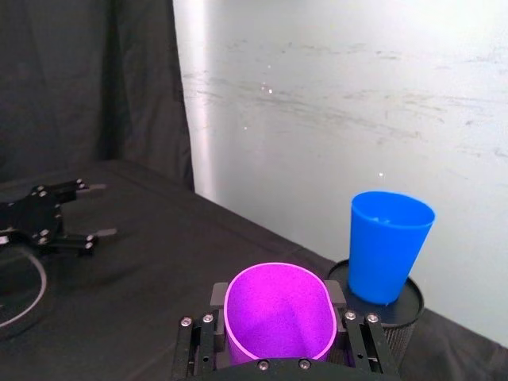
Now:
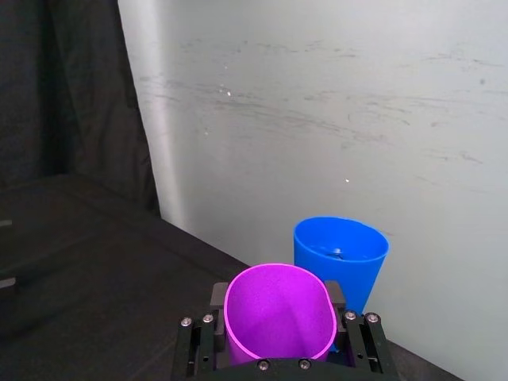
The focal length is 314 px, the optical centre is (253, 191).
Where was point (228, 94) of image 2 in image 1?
[270, 91]
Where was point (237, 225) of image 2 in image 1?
[270, 216]
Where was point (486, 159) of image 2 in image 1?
out of view
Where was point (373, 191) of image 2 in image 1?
[406, 185]
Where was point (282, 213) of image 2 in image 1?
[315, 204]
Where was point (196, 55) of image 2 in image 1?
[241, 54]
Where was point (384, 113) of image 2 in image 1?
[421, 112]
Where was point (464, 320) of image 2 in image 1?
[490, 310]
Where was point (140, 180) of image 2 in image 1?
[180, 170]
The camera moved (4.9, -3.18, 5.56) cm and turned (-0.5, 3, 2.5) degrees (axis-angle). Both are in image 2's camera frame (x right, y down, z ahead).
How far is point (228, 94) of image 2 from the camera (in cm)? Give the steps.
Match in image 1: (270, 91)
Lens distortion: small
With the camera's turn undone = (270, 91) rotated by (0.5, -3, -2.5) degrees = (249, 88)
Parallax in x = 249 − 228 = 21 px
Pixels from centre = 249 − 253 = -4 px
Depth = (focal length × move right − pixels from centre × move ahead) / parallax = (314 × 4.9 − (-4) × 5.56) / 21 = (1538.6 − (-22.24)) / 21 = 1560.84 / 21 = 74.3 cm
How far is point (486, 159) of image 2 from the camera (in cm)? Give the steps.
Match in image 1: out of view, so can't triangulate
Estimated depth ≈ 47.7 cm
